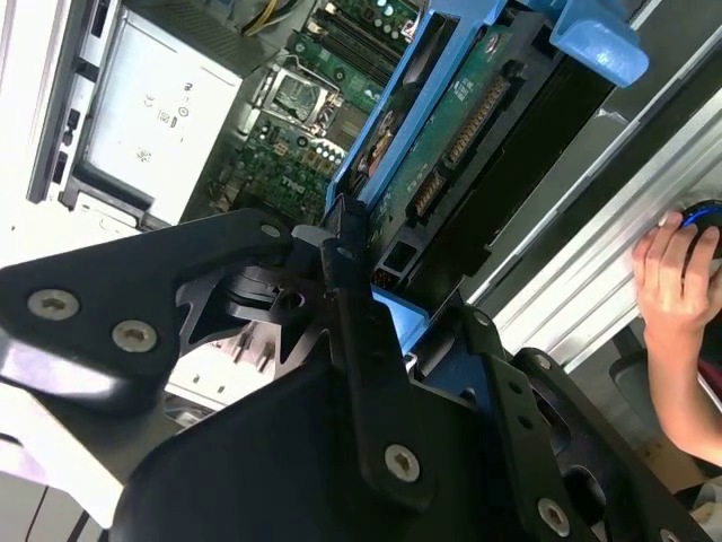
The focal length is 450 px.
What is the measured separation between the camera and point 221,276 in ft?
0.312

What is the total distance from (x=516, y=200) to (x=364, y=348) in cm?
6.2

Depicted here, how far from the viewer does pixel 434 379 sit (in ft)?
0.391

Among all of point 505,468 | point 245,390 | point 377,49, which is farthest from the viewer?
point 245,390

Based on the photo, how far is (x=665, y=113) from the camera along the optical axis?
285 mm

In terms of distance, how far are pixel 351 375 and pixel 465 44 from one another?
9.9 centimetres

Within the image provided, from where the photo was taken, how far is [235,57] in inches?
12.60

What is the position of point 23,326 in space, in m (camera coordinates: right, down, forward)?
(-0.046, 0.008, 0.061)

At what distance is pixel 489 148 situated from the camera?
11.1 centimetres

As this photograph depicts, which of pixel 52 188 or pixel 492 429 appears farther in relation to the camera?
pixel 52 188

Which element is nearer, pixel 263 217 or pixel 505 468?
pixel 505 468

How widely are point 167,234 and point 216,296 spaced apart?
1.8 centimetres

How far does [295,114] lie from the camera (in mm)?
435

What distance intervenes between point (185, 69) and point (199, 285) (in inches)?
9.85

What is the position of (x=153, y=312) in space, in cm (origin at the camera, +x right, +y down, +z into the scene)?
(-3.4, 0.7, 7.3)

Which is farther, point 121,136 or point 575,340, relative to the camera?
point 575,340

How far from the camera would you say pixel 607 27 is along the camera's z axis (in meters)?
0.091

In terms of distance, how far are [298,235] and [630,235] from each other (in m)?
0.528

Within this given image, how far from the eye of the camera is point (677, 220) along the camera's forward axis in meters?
0.483

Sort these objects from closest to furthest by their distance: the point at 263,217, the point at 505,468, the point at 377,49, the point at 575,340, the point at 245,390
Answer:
the point at 505,468 → the point at 263,217 → the point at 377,49 → the point at 575,340 → the point at 245,390

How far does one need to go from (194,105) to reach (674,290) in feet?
1.674

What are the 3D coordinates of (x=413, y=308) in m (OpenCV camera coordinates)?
(0.015, 0.011, 0.126)

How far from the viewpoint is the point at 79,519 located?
1.139 meters
